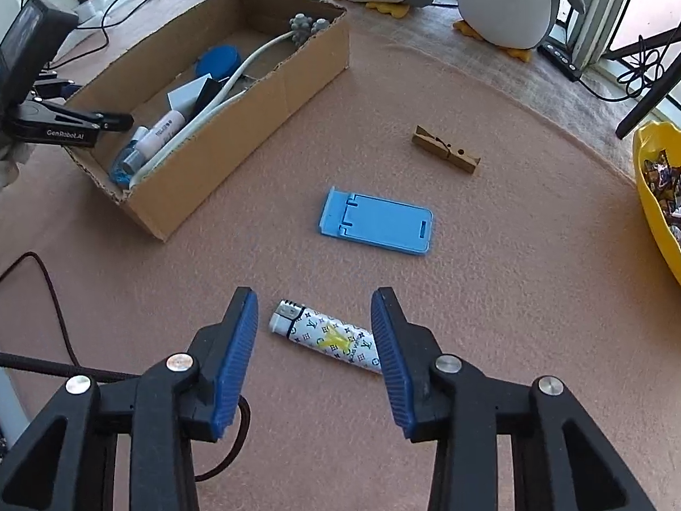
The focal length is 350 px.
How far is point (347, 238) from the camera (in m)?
0.24
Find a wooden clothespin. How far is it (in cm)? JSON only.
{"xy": [445, 155], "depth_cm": 26.7}
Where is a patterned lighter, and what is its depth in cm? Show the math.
Position in the image: (326, 337)
Edge pixels: (322, 354), (336, 318)
Span in the image = √((336 − 322)² + (354 − 318)²) = 39 px
Real span ≈ 2.3 cm
Depth = focal length × real span ÷ span in the image = 350 × 2.3 ÷ 39 = 20.6 cm
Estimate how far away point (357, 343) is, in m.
0.20
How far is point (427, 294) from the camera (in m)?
0.22
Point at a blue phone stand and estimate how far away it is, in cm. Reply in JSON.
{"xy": [377, 221], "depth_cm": 24.4}
